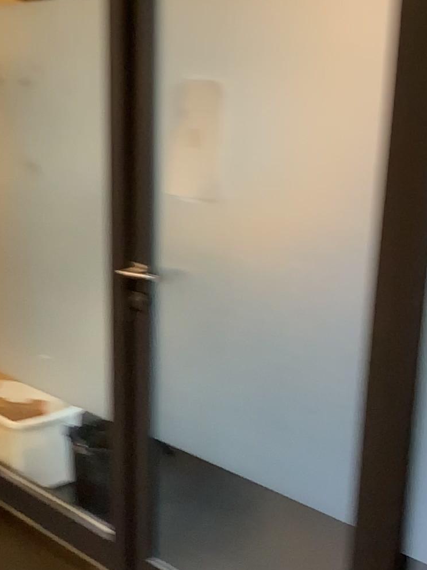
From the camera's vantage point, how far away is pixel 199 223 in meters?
2.43

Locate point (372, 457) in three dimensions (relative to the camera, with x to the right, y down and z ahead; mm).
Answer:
(367, 397, 2120)

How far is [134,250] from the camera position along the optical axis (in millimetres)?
2498

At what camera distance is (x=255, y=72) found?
2218mm

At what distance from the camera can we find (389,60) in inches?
73.0

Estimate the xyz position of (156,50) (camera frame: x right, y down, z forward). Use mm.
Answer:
(-152, -613, 2492)

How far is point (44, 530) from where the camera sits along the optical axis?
10.3ft

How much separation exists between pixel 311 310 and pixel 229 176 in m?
0.41

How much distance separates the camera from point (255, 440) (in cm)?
242

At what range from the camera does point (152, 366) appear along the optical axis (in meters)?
2.71

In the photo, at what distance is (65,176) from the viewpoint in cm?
291

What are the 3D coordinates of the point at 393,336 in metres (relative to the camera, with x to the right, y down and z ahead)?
(0.39, 0.11, 1.99)

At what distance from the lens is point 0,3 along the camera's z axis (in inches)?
132
